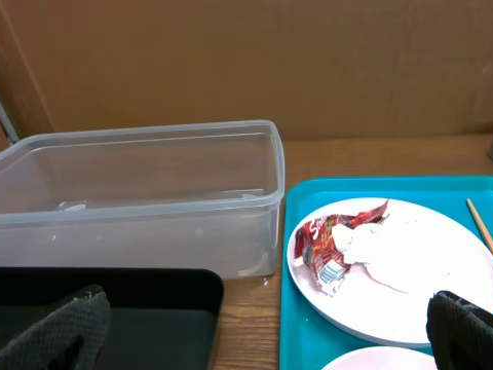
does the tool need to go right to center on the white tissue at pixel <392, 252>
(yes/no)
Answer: Yes.
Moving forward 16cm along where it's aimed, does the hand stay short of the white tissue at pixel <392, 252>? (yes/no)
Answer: Yes.
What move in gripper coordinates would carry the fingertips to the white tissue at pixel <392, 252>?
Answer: Right 12.5cm, then down 13.6cm, then forward 20.3cm.
